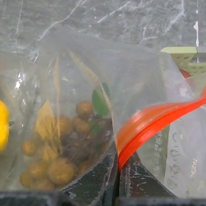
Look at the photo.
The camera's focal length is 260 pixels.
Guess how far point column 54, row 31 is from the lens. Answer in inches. 17.1
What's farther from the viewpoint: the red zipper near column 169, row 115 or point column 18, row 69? point column 18, row 69
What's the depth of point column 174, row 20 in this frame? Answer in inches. 19.6
